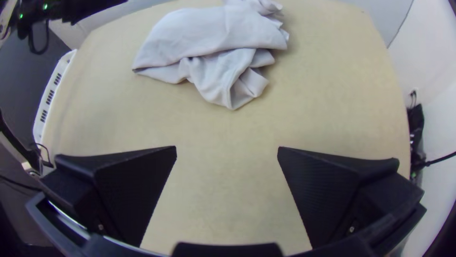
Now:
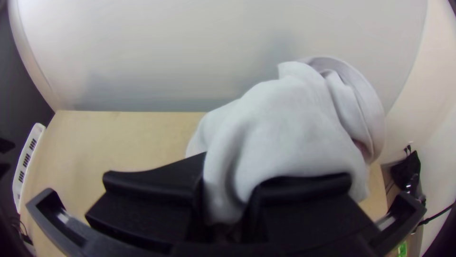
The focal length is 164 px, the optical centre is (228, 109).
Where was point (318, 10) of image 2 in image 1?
out of view
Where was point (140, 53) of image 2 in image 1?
out of view
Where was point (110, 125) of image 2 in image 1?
[169, 8]
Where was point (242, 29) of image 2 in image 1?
out of view
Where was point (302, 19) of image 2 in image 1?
out of view
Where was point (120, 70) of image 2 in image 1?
out of view
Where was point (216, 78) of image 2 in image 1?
out of view
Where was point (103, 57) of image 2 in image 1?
out of view
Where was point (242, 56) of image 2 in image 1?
out of view
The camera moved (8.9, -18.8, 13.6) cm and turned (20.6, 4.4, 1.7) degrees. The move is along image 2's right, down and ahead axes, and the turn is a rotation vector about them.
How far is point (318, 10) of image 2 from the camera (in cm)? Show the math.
Same point in image 1: out of view, so can't triangulate
Depth by eye ≈ 25.4 cm
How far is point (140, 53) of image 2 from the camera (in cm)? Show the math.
Same point in image 1: out of view, so can't triangulate
Depth by eye ≈ 38.6 cm
